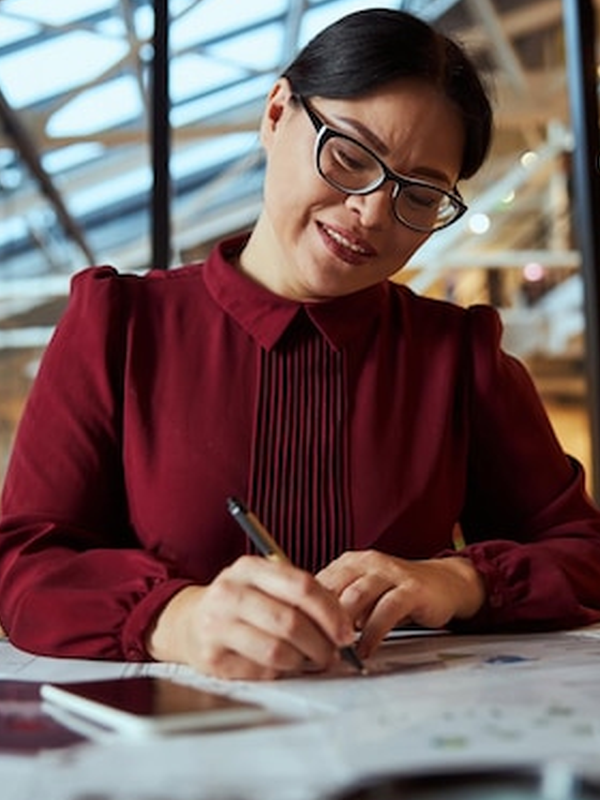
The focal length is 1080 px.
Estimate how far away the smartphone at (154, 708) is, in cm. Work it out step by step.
Edge pixels: (51, 704), (258, 704)
Actual size parallel to the image plane ≈ 13.6 cm
Size in the image = 258 − 51 = 207 px
Depth = focal length × actual size / size in the image = 1080 × 13.6 / 207 = 71.0 cm
